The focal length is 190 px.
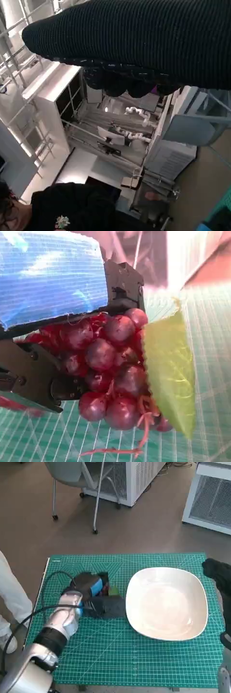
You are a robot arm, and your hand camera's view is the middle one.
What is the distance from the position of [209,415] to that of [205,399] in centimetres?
1.5

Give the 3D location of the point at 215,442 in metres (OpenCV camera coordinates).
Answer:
(0.071, 0.068, 0.135)

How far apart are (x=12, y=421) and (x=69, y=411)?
57 millimetres

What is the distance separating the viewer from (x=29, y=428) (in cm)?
16.6

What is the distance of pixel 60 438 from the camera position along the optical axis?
0.504 feet

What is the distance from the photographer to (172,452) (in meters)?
0.13

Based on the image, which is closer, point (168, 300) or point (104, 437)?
point (104, 437)

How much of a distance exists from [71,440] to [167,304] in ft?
0.80

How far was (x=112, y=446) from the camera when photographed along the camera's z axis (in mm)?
142

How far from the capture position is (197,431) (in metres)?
0.14

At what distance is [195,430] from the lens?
0.14 m

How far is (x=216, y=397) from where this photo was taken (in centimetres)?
16.3

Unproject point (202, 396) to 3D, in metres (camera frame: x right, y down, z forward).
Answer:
(0.076, 0.043, 0.166)

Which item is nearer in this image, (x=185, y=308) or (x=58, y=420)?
(x=58, y=420)

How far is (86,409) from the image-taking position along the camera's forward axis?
0.10 meters

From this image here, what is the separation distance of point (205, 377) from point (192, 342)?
0.05 meters

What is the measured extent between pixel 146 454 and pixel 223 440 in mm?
55

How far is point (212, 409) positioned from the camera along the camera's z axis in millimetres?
155

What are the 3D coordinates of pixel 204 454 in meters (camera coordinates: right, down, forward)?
(0.061, 0.074, 0.130)

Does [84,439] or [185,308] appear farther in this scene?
[185,308]

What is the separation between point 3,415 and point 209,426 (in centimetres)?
18.8
